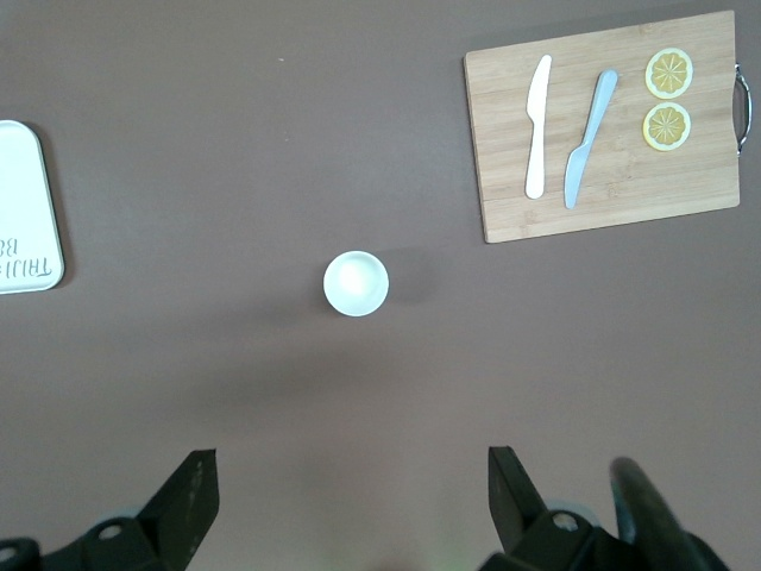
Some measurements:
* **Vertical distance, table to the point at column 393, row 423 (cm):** 0.0
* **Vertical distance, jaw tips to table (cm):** 45.7
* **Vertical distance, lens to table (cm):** 61.1
